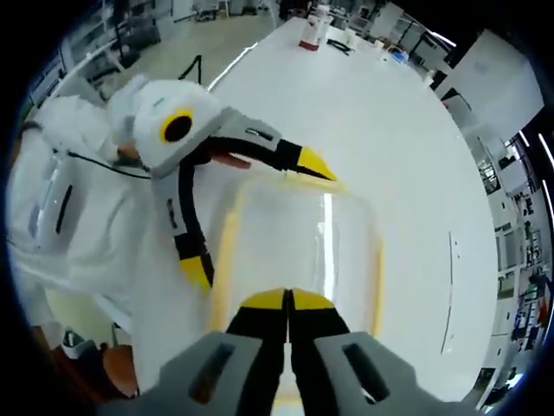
Operator: is the camera less than 600 millimetres away from the spot at pixel column 379, row 179
Return a boolean.
Robot: true
Operator: dist the spot at pixel column 439, row 251 to the spot at pixel column 309, row 64?
Robot: 553 millimetres
Operator: How far off is the spot at pixel column 190, row 126 from whoever took this picture?
Robot: 104 millimetres
Operator: Which has the larger distance to the camera, the spot at pixel column 234, row 98 or the spot at pixel column 338, row 68?
Robot: the spot at pixel column 338, row 68
Operator: How far away from the viewer does the spot at pixel column 309, row 64 sit?
Robot: 381 millimetres
Operator: Which is the more faraway one, the spot at pixel column 439, row 251 or the spot at pixel column 415, row 91?
Robot: the spot at pixel column 415, row 91
